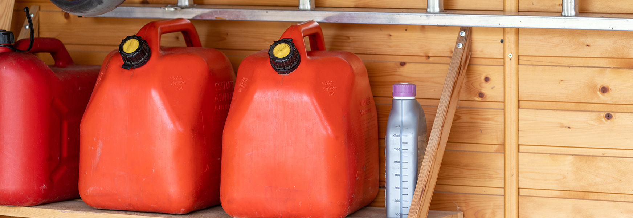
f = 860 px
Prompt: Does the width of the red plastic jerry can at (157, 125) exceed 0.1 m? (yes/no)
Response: Yes

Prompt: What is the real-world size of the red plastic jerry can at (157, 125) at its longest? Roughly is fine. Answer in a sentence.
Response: The true length of the red plastic jerry can at (157, 125), not its pixel size, is 0.4 m.

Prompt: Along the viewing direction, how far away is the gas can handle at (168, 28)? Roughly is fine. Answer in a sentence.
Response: The gas can handle at (168, 28) is at a depth of 1.7 m.

